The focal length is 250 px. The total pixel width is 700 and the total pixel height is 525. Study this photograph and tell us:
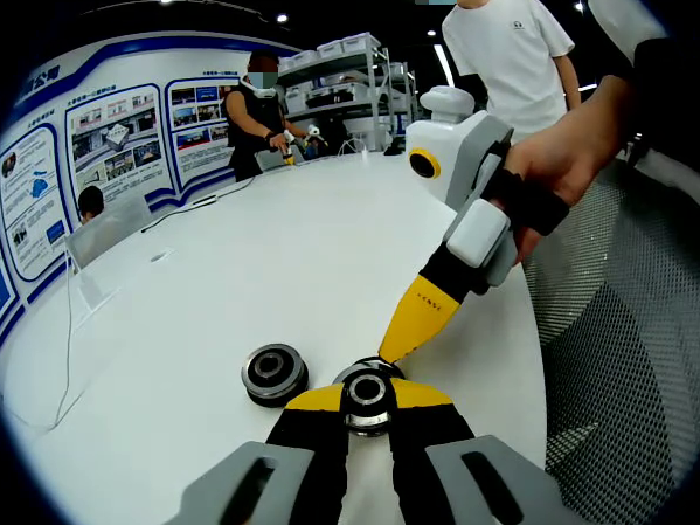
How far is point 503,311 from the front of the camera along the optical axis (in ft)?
0.58

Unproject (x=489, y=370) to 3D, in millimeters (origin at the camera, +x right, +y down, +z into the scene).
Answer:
(91, 71, 133)

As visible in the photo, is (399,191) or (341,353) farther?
(399,191)

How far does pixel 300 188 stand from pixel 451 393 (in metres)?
0.69

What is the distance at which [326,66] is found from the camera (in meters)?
2.06

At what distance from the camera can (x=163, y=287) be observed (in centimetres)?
29.1

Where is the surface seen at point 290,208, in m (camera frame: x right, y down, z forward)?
(-0.131, -0.118, 0.521)

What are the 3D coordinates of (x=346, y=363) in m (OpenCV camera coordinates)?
(-0.003, 0.069, 0.161)

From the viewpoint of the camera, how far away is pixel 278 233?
0.40 m

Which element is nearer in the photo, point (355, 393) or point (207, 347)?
point (355, 393)

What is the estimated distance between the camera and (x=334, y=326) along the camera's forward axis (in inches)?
7.61

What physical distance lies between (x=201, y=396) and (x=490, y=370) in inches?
8.06

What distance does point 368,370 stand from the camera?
0.13 metres

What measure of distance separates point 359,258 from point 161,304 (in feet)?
0.87

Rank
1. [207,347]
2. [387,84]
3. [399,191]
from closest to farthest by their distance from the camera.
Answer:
[207,347], [399,191], [387,84]

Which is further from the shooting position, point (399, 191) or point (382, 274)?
point (399, 191)

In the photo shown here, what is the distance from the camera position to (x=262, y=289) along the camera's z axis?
0.26 meters

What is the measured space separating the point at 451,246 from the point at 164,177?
2.47m

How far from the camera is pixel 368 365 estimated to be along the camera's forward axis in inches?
5.33

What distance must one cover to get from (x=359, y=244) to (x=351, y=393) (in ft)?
0.73

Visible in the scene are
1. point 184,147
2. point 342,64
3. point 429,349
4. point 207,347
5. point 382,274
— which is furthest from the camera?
point 342,64

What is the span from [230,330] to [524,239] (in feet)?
0.83

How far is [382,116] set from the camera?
2896mm
